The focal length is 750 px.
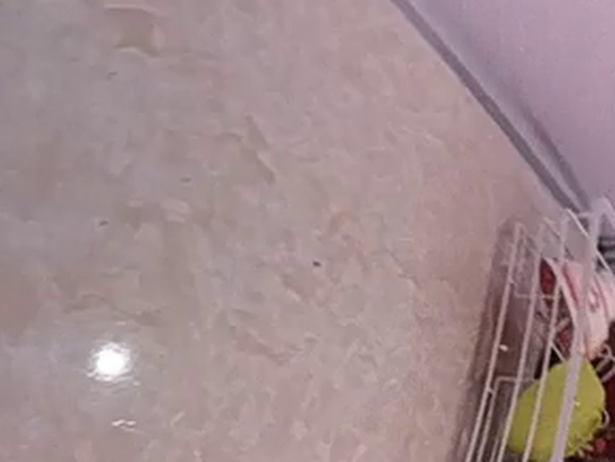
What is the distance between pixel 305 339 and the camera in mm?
518

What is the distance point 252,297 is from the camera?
1.572ft

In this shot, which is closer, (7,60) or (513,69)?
(7,60)

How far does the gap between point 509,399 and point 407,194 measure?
0.230 m

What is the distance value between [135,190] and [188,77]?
0.271ft

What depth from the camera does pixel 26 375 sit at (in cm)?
35.4

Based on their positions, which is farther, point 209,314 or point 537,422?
point 537,422

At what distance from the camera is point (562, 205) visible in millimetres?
922

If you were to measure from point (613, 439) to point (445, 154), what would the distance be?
1.228ft

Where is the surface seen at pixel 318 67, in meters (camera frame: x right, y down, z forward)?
(0.009, -0.119, 0.544)

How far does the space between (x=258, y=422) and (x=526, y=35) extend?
1.467ft

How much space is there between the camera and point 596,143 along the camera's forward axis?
2.740ft

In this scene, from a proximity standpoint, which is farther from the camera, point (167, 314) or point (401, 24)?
point (401, 24)

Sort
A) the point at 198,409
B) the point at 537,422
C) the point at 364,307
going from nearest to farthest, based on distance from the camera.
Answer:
the point at 198,409 < the point at 364,307 < the point at 537,422

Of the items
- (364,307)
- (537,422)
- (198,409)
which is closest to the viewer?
(198,409)

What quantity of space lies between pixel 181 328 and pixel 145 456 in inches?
3.06

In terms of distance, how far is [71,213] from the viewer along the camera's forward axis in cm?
37.8

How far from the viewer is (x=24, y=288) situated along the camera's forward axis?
1.166ft

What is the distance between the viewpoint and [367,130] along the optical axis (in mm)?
587

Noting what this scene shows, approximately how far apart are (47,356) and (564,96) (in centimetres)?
61.0

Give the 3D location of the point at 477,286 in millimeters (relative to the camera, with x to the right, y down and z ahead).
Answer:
(165, 54, 717)

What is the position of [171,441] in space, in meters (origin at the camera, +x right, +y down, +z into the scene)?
(-0.076, 0.124, 0.424)

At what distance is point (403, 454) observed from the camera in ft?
2.001
